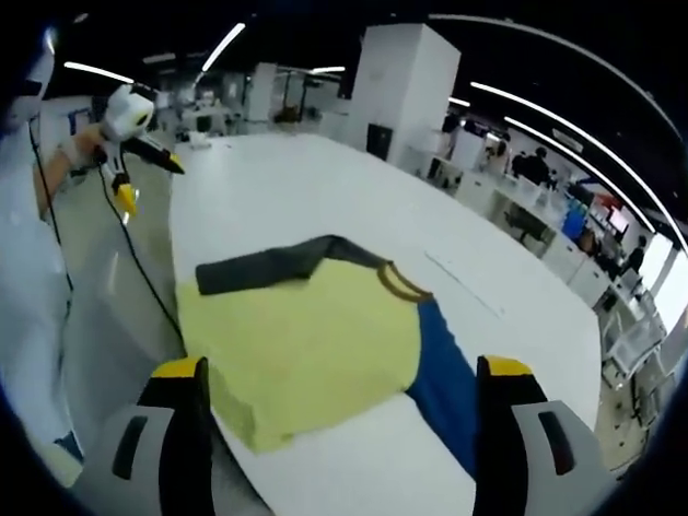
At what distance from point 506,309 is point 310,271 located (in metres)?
0.489

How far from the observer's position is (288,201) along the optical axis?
685 millimetres

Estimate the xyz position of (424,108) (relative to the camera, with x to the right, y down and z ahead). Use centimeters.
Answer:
(108.6, -199.5, 249.5)

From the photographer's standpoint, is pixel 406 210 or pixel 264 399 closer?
pixel 264 399

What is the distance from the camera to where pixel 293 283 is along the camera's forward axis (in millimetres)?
420

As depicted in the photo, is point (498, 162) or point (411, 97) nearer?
point (411, 97)

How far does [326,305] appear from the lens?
0.394m

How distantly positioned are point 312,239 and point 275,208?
0.615ft

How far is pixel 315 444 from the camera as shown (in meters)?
0.212

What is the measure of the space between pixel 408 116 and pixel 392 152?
542 millimetres

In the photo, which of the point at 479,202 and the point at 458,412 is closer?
the point at 458,412

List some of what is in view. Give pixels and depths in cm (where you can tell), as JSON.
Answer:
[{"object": "dark sleeve", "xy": [268, 264], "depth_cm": 44.3}, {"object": "blue sleeve", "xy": [445, 374], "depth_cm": 31.6}, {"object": "black cable", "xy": [133, 254]}]

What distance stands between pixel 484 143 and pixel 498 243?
5.927 feet

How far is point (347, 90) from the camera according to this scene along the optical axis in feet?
9.627

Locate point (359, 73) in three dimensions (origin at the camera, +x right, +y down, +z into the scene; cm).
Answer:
(23.5, -272.7, 262.7)

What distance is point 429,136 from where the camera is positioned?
2338 mm

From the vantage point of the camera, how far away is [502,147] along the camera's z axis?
125.00 inches

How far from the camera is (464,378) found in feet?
1.021
